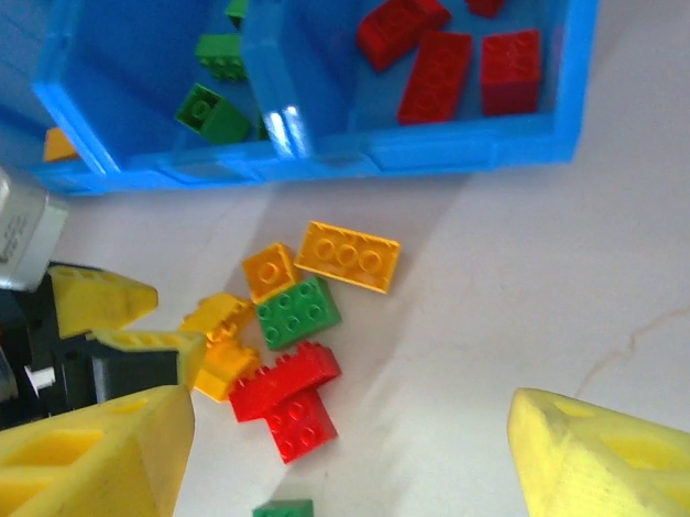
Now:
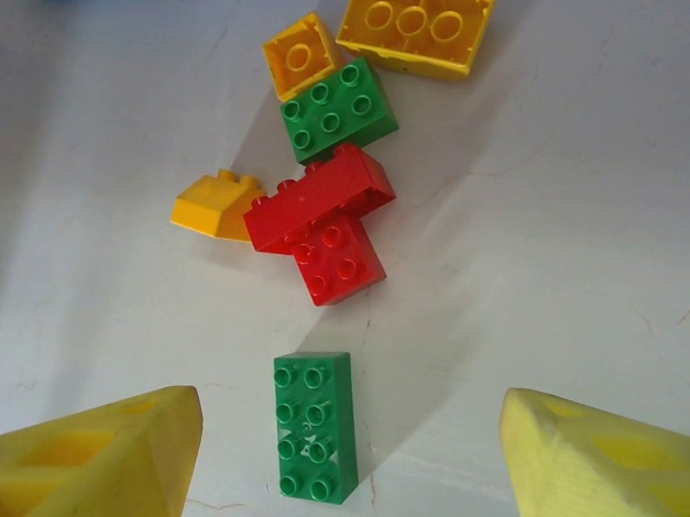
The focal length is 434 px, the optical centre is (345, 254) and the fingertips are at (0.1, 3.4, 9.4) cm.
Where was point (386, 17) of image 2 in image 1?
[330, 250]
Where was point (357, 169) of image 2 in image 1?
[313, 363]
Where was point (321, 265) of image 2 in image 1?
[288, 433]
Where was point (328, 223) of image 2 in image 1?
[293, 400]
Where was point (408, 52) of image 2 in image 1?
[345, 277]
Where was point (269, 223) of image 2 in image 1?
[249, 401]
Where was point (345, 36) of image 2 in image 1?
[301, 262]
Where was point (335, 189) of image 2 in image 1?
[298, 377]
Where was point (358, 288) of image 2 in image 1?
[316, 446]
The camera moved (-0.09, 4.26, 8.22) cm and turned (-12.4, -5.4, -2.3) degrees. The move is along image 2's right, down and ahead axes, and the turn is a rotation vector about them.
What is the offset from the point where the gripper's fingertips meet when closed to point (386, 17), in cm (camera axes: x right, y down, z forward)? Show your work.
Same point in image 1: (330, 250)
Lens distortion: small
Corrected for the turn = (330, 250) rotated by (12.4, 5.4, 2.3) degrees = (373, 154)
Shift in y = 154 - 17 = 137 px
Pixels from centre = 154 - 254 = -100 px
Depth = (focal length · move down - pixels from centre · move ahead) / shift = (434 · 4.26 - (-100) · 8.22) / 137 = (1848.84 - (-822)) / 137 = 2670.84 / 137 = 19.5 cm
Right of the camera ≈ 1.9 cm
Down from the camera ≈ -10.8 cm
Offset = (right, down, depth) - fingertips = (1.9, -10.8, 19.5) - (0.1, 3.4, 9.4) = (1.8, -14.2, 10.1) cm
Between the fingers? no
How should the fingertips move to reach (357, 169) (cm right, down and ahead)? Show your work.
Same point in image 1: (313, 363)
Lens distortion: small
Corrected for the turn = (313, 363) rotated by (12.4, 5.4, 2.3) degrees = (352, 266)
Shift in y = 266 - 169 = 97 px
Pixels from centre = 266 - 254 = 12 px
Depth = (focal length · move down - pixels from centre · move ahead) / shift = (434 · 4.26 - 12 · 8.22) / 97 = (1848.84 - 98.64) / 97 = 1750.2 / 97 = 18.0 cm
Right of the camera = (x - centre x) · depth / focal length = (357 - 345) · 18.0 / 434 = 0.5 cm
Down from the camera = (y - centre y) · depth / focal length = (169 - 254) · 18.0 / 434 = -3.5 cm
Offset = (right, down, depth) - fingertips = (0.5, -3.5, 18.0) - (0.1, 3.4, 9.4) = (0.4, -6.9, 8.6) cm
Between the fingers? no
